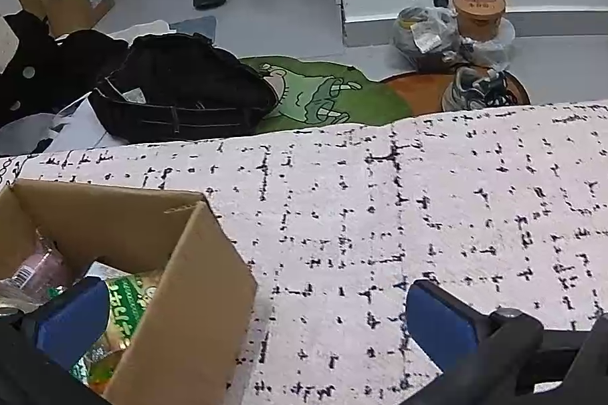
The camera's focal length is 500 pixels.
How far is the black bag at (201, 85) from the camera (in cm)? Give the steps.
Physical span ≈ 39.2 cm
Edge pixels: (93, 91), (267, 82)
Apparent span = √((267 - 93)² + (91 - 82)²) = 174 px
Distance = focal length × physical span / apparent span = 500 × 39.2 / 174 = 112.6 cm
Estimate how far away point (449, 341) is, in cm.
10.3
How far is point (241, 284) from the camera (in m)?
0.26
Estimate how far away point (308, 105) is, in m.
1.19
